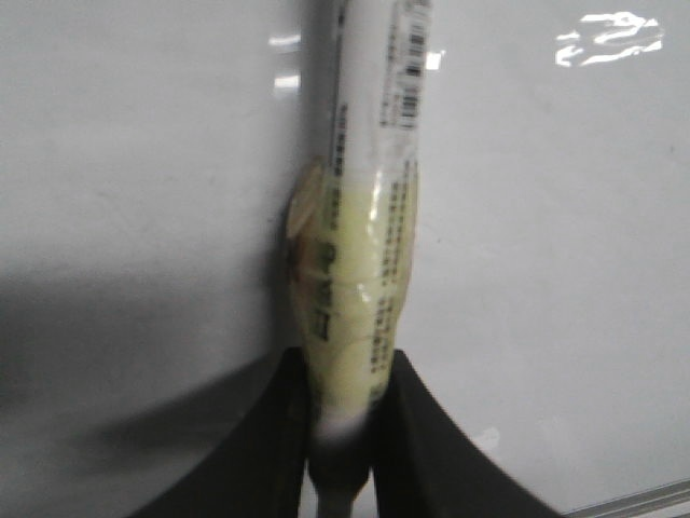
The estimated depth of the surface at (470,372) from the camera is 142 millimetres.
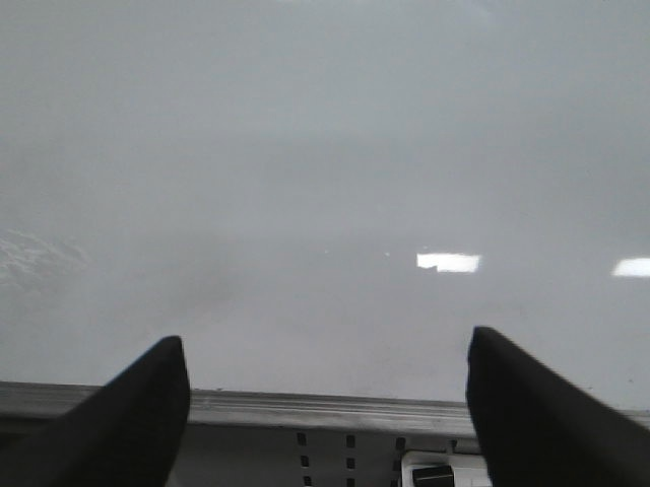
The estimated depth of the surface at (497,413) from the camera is 100 millimetres.
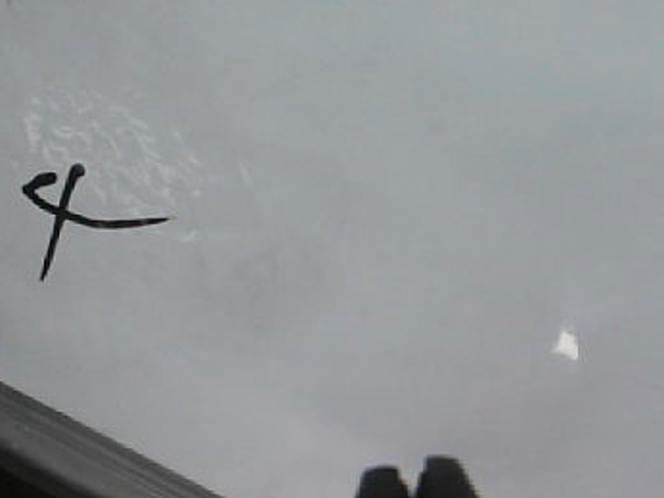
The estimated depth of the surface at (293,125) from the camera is 295 millimetres.
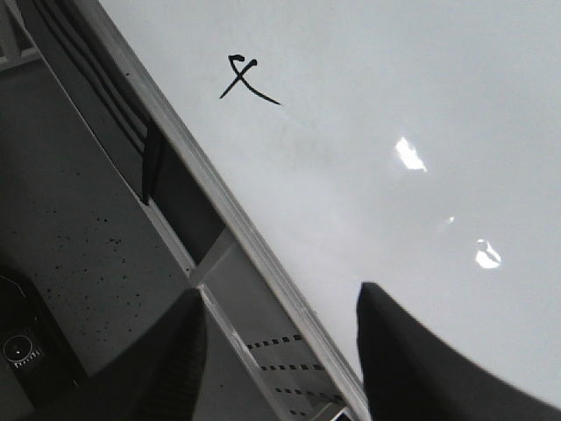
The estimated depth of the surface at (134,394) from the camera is 67 millimetres.
